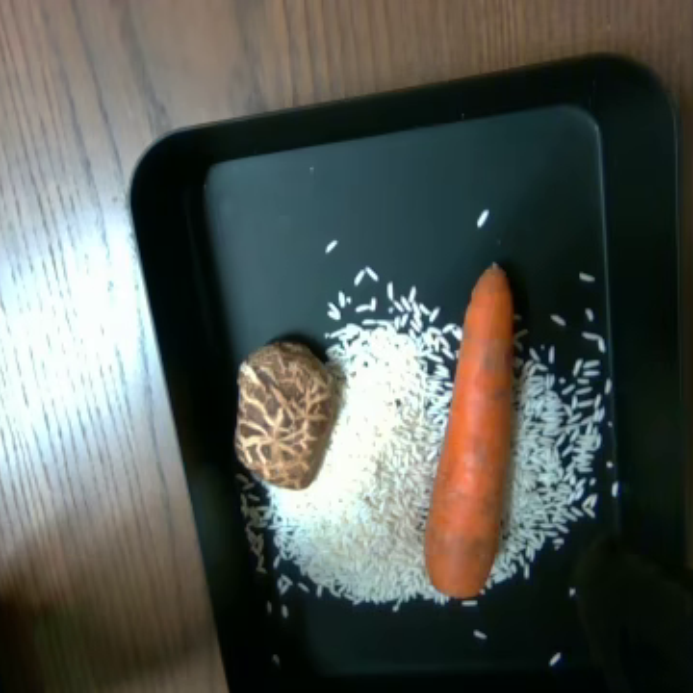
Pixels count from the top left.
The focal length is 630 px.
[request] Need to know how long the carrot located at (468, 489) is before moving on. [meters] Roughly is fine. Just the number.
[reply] 0.14
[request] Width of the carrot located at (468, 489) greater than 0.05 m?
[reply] Nope
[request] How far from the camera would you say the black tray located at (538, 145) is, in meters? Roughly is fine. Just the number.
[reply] 0.24
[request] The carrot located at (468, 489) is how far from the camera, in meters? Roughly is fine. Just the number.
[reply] 0.25
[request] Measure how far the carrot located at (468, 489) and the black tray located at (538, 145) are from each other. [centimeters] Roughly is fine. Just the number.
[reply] 14
